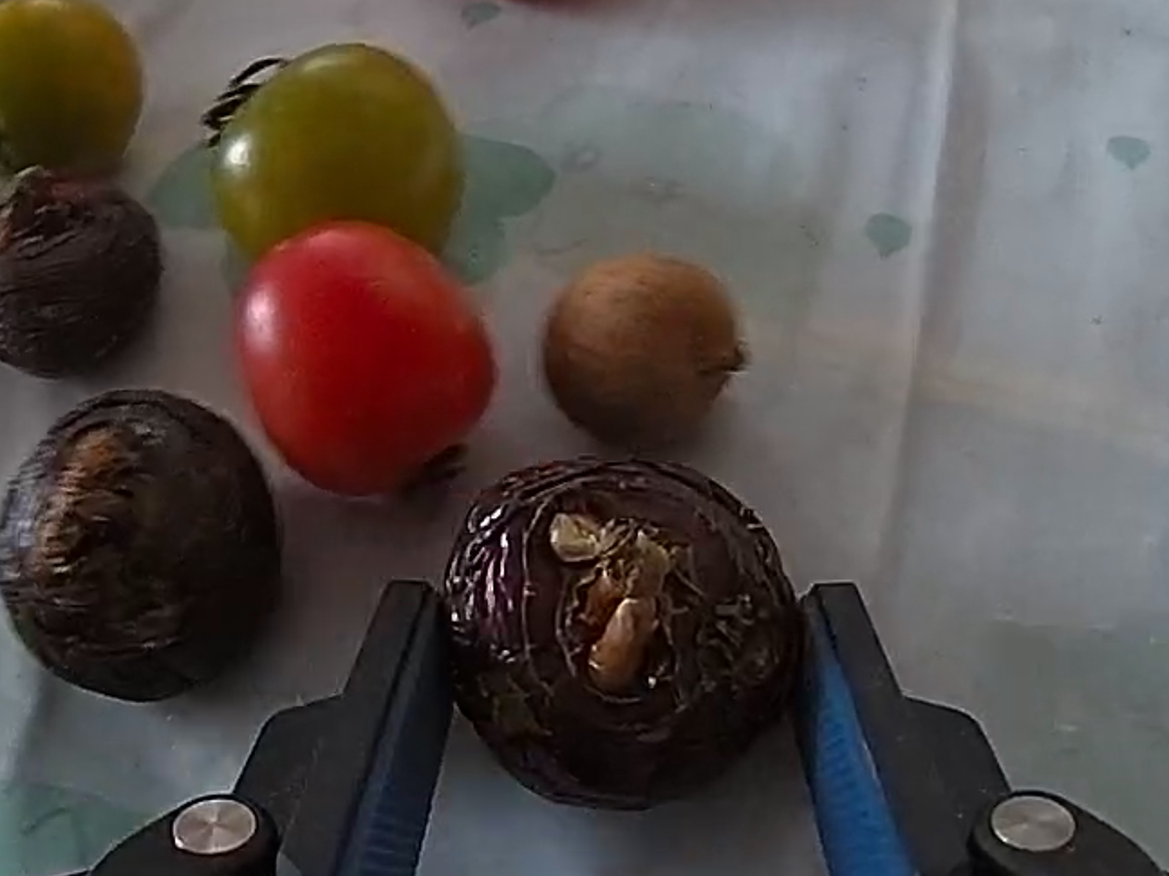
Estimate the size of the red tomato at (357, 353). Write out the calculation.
True size ≈ 3.3 cm
Endpoints: (268, 251), (442, 452)
Apparent size = √((442 − 268)² + (452 − 251)²) = 266 px
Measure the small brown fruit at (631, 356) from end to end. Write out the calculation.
True size ≈ 2.4 cm
Endpoints: (582, 426), (697, 266)
Apparent size = √((697 − 582)² + (426 − 266)²) = 197 px
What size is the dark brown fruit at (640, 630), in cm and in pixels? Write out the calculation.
True size ≈ 3.7 cm
Endpoints: (452, 645), (800, 619)
Apparent size = √((800 − 452)² + (645 − 619)²) = 349 px
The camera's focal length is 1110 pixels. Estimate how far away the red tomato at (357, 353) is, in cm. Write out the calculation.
Depth = focal length × true size ÷ apparent size = 1110 × 3.3 ÷ 266 = 13.8 cm
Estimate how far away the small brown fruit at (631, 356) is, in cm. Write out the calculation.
Depth = focal length × true size ÷ apparent size = 1110 × 2.4 ÷ 197 = 13.5 cm
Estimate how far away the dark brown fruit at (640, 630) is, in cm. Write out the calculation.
Depth = focal length × true size ÷ apparent size = 1110 × 3.7 ÷ 349 = 11.8 cm
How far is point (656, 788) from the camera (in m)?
0.11
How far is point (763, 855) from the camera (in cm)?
11.3
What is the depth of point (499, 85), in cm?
19.2
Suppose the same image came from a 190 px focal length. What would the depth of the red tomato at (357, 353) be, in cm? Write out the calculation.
Depth = focal length × true size ÷ apparent size = 190 × 3.3 ÷ 266 = 2.4 cm
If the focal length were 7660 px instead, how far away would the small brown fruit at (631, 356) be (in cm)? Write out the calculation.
Depth = focal length × true size ÷ apparent size = 7660 × 2.4 ÷ 197 = 93.3 cm
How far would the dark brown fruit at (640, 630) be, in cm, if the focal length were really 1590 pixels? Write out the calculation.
Depth = focal length × true size ÷ apparent size = 1590 × 3.7 ÷ 349 = 16.9 cm
